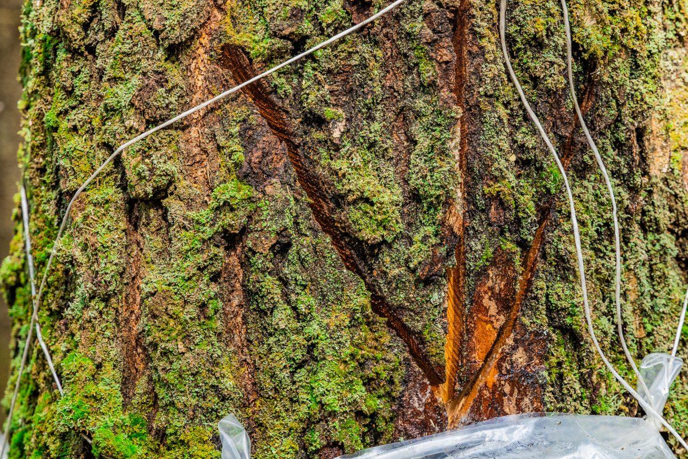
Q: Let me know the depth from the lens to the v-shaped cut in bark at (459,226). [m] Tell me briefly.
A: Maybe 0.568 meters.
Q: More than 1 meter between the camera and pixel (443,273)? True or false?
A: False
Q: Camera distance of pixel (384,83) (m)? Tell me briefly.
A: Roughly 0.556 meters.
